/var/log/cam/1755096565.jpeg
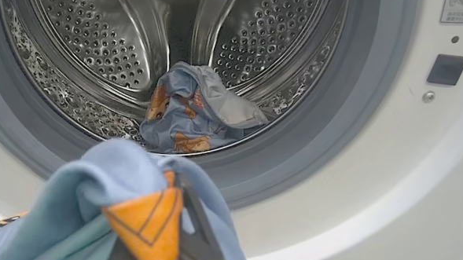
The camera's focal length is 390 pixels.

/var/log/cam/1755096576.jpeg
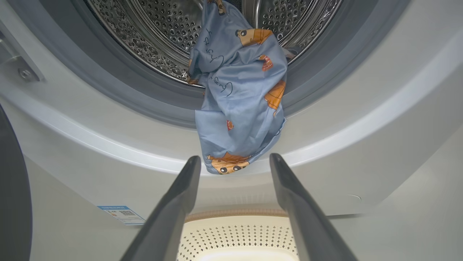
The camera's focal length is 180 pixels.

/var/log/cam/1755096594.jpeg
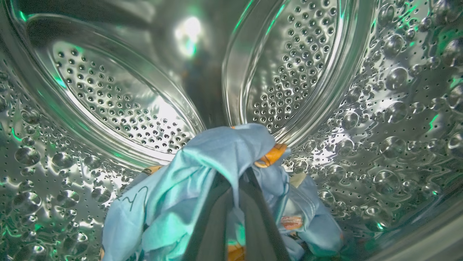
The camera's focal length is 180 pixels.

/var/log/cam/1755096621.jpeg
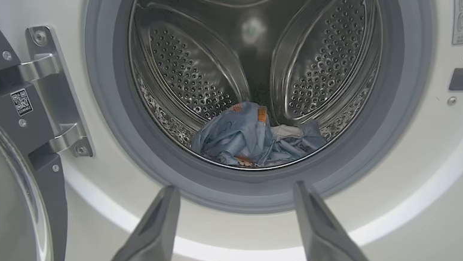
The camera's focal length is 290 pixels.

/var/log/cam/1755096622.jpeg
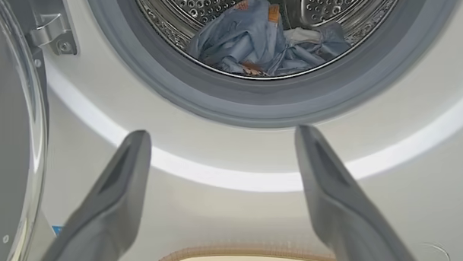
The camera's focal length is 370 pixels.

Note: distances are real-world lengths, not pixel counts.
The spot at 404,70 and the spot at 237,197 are 233 mm apart.
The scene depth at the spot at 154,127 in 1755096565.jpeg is 432 mm.
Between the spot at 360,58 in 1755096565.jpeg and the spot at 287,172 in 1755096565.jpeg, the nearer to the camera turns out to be the spot at 360,58 in 1755096565.jpeg.
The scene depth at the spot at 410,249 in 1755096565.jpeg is 362 mm.
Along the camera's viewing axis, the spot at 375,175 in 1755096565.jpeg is 351 mm out.
